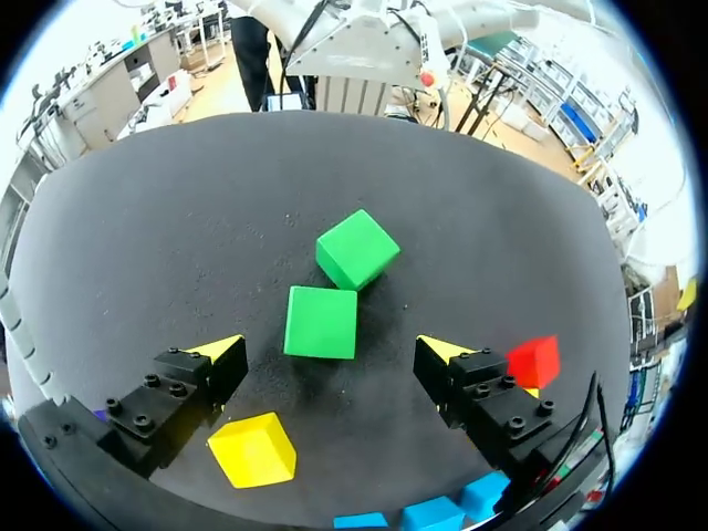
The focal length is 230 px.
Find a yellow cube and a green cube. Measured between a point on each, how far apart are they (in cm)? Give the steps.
Yellow cube: at (251, 448), depth ~ 6.9 cm
Green cube: at (355, 249), depth ~ 10.9 cm
Difference in the image plane ~ 9.6 cm
Depth difference = 10.9 - 6.9 = 4.0 cm
Straight-line distance = sqrt(difference in the image plane**2 + depth difference**2) = sqrt(9.6**2 + 4.0**2) = 10.4 cm
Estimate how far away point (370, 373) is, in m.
0.116
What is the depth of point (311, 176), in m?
0.162
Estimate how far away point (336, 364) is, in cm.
11.6
